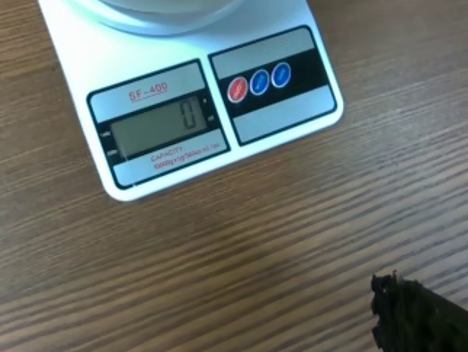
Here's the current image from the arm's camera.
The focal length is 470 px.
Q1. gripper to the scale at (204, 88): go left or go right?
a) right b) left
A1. a

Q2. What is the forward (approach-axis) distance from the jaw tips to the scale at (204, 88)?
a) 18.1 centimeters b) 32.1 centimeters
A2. a

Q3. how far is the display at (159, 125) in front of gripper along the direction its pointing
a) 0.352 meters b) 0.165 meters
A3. b

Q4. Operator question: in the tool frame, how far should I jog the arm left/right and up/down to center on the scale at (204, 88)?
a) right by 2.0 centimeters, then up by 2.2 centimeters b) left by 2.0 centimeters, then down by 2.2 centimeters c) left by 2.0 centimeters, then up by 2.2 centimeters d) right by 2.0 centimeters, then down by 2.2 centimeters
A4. d

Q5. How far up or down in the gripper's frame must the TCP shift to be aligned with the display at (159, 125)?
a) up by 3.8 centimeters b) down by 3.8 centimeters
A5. b

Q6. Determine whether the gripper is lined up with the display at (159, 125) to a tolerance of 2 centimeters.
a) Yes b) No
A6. b

